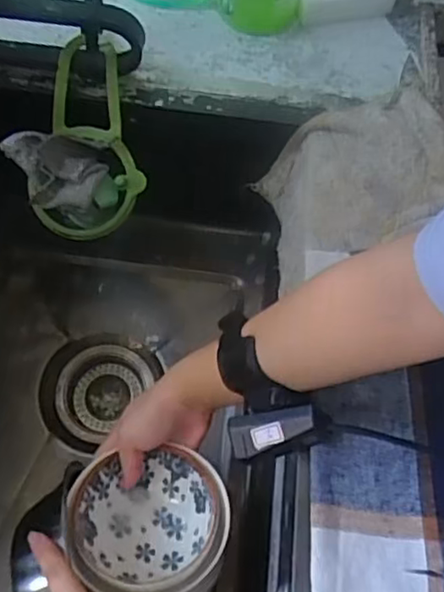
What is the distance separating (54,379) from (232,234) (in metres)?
0.269

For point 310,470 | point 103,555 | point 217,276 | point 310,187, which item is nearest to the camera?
point 310,470

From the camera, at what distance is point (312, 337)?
16.46 inches

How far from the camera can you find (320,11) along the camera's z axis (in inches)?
25.06

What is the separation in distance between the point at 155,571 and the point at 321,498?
0.509 ft

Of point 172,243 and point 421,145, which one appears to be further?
point 172,243

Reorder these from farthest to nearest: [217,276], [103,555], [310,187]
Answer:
1. [217,276]
2. [310,187]
3. [103,555]

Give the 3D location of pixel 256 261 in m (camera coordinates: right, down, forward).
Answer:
(0.041, -0.043, 0.753)

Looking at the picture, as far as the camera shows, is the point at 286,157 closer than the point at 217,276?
Yes

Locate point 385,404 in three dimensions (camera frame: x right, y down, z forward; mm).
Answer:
(122, 80, 485)

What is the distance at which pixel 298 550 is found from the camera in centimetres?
44.8

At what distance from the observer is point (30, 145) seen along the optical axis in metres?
0.587

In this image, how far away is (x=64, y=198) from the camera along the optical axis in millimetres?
585

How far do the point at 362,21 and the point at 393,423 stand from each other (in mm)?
432

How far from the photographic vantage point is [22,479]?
2.259 ft

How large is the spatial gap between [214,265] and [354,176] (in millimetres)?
230

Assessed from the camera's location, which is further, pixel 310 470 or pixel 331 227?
pixel 331 227

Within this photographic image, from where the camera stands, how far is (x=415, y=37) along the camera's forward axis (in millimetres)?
662

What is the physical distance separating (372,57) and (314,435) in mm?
413

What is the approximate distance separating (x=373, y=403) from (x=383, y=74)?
13.76 inches

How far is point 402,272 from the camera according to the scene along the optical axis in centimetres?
37.4

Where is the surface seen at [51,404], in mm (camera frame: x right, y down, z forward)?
(-188, 118, 686)

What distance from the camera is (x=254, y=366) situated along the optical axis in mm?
454
